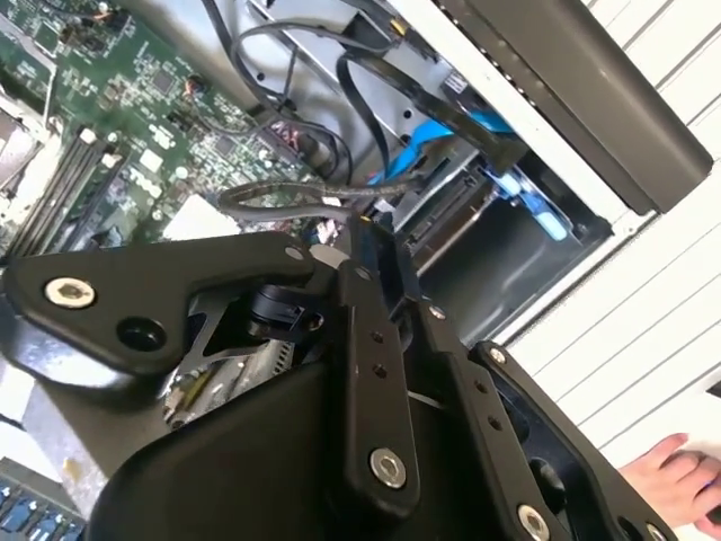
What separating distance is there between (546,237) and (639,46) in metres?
0.181

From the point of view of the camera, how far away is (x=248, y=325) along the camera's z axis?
105 millimetres

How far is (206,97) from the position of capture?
318 millimetres

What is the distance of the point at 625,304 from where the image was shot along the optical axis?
380 mm

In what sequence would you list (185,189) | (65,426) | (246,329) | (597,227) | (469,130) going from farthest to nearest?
(185,189) > (597,227) > (469,130) > (246,329) > (65,426)

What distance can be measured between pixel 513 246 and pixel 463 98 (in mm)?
100

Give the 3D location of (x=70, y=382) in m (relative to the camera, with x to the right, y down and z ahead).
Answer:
(-0.042, 0.017, 0.065)

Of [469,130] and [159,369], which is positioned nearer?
[159,369]

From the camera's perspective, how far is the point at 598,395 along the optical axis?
1.363ft

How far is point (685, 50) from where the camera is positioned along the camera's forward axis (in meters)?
0.308

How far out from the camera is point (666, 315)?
15.00 inches

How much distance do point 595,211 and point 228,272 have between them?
16.1 cm

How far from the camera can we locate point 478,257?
0.942ft

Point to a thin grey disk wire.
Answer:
[290, 211]

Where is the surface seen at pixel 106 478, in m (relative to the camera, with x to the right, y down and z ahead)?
(-0.034, 0.028, 0.059)

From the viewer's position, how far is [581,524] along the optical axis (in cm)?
8.5

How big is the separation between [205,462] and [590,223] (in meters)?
0.191
